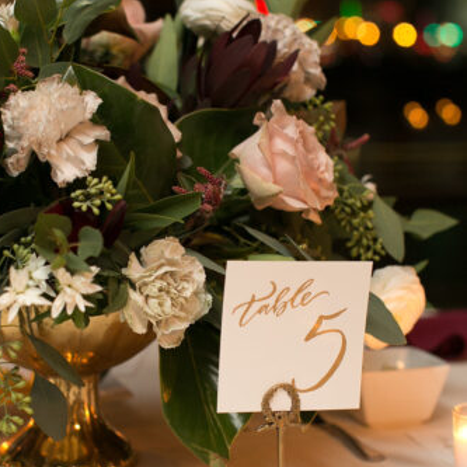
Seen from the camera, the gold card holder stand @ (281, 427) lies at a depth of 110.6cm.
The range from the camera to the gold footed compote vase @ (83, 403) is 122.5cm.
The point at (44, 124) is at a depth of 103.9cm.
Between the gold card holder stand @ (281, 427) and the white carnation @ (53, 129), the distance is 25.1cm.
